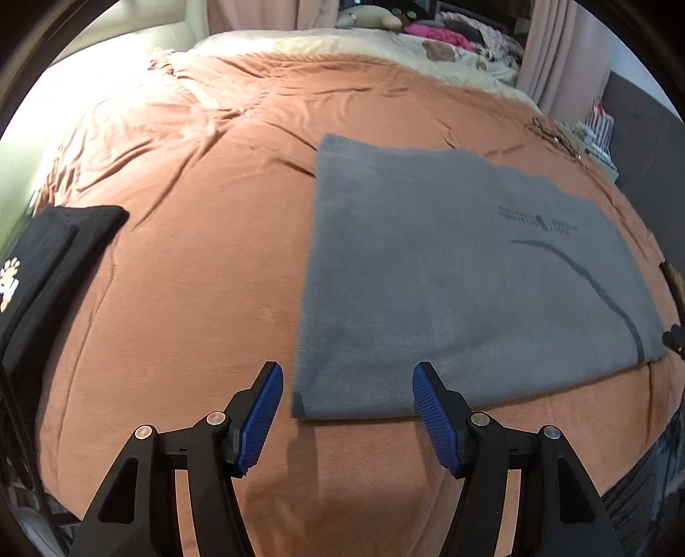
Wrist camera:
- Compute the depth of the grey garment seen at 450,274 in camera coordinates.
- 19.4 centimetres
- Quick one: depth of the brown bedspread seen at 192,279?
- 18.8 centimetres
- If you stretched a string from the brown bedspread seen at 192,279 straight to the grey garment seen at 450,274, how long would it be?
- 20.5 centimetres
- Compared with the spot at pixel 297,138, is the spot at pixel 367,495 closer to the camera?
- yep
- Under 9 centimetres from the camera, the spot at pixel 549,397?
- nope
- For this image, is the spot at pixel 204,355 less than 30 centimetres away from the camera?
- yep
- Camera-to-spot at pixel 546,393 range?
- 14.8 centimetres
